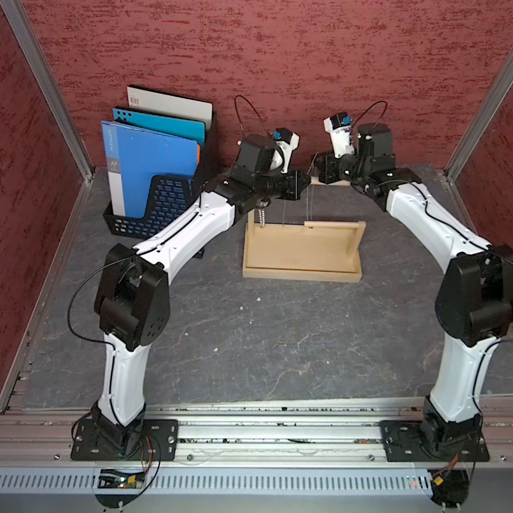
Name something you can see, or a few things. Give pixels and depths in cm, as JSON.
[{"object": "white grey folder", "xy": [167, 105], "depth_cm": 99.7}]
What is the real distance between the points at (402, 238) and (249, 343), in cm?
52.9
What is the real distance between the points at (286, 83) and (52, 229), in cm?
76.3
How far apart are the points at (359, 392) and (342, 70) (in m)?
0.771
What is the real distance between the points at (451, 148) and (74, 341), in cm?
120.1
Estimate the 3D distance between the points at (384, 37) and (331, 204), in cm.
47.1
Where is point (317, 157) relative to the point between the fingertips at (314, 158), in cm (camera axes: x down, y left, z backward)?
0.1, -0.4, 2.0
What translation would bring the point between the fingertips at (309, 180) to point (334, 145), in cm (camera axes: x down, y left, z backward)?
-7.3, -4.6, 4.7
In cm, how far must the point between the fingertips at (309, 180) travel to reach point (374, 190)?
19.9
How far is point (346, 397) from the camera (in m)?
0.811
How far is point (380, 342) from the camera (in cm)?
88.7
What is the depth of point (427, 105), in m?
1.077
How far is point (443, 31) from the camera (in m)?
0.918
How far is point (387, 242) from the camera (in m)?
1.064
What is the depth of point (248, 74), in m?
1.004
